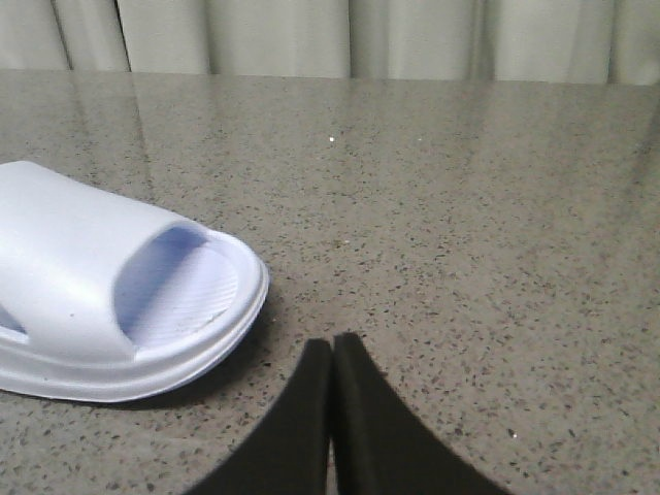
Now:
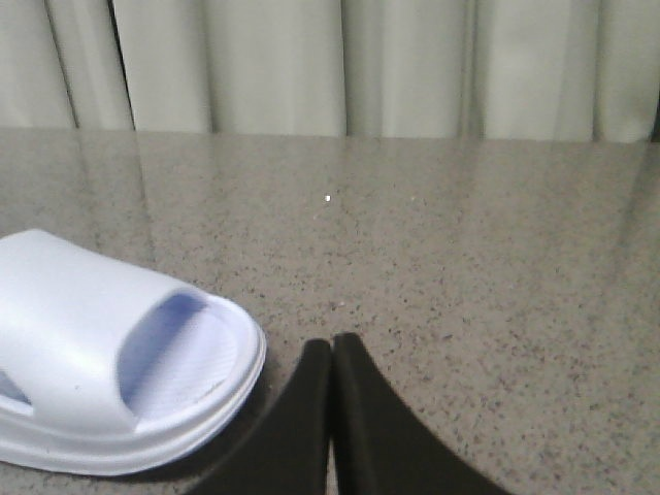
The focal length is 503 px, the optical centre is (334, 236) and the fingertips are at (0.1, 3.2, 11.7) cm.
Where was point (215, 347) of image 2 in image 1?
[216, 280]
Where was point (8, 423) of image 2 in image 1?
[3, 351]
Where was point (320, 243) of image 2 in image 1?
[324, 183]
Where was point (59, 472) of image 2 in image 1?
[58, 399]
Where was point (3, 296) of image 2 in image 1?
out of view
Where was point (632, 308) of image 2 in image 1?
[647, 246]
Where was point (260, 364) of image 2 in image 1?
[262, 297]
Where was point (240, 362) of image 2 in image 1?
[242, 294]
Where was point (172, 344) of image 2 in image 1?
[172, 277]
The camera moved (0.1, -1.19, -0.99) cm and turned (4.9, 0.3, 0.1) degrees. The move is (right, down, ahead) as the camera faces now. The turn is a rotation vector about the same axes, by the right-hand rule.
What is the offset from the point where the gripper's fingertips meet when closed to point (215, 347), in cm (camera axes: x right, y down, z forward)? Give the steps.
Match in image 1: (216, 280)
Lens distortion: small
Corrected for the turn = (216, 280) rotated by (-4.9, -0.3, -0.1) degrees = (212, 324)
Disparity in y = 324 − 347 = -23 px
Pixels from centre = 324 − 236 = 88 px
Depth = (focal length × move down − pixels from centre × move ahead) / disparity = (503 × (-1.19) − 88 × (-0.99)) / (-23) = (-598.57 − (-87.12)) / (-23) = -511.45 / (-23) = 22.2 cm
Right of the camera = (x − centre x) × depth / focal length = (215 − 334) × 22.2 / 503 = -5.3 cm
Down from the camera = (y − centre y) × depth / focal length = (347 − 236) × 22.2 / 503 = 4.9 cm
From the fingertips = (right, down, depth) − fingertips = (-5.3, 4.9, 22.2) − (0.1, 3.2, 11.7) = (-5.4, 1.7, 10.5) cm
Between the fingers? no
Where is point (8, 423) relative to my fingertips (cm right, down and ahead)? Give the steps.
Match in image 1: (3, 351)
Lens distortion: small
Corrected for the turn = (3, 351) rotated by (-4.9, -0.3, -0.1) degrees = (-9, 398)
Disparity in y = 398 − 423 = -25 px
Pixels from centre = 398 − 236 = 162 px
Depth = (focal length × move down − pixels from centre × move ahead) / disparity = (503 × (-1.19) − 162 × (-0.99)) / (-25) = (-598.57 − (-160.38)) / (-25) = -438.19 / (-25) = 17.5 cm
Right of the camera = (x − centre x) × depth / focal length = (8 − 334) × 17.5 / 503 = -11.3 cm
Down from the camera = (y − centre y) × depth / focal length = (423 − 236) × 17.5 / 503 = 6.5 cm
From the fingertips = (right, down, depth) − fingertips = (-11.3, 6.5, 17.5) − (0.1, 3.2, 11.7) = (-11.4, 3.3, 5.8) cm
Between the fingers? no
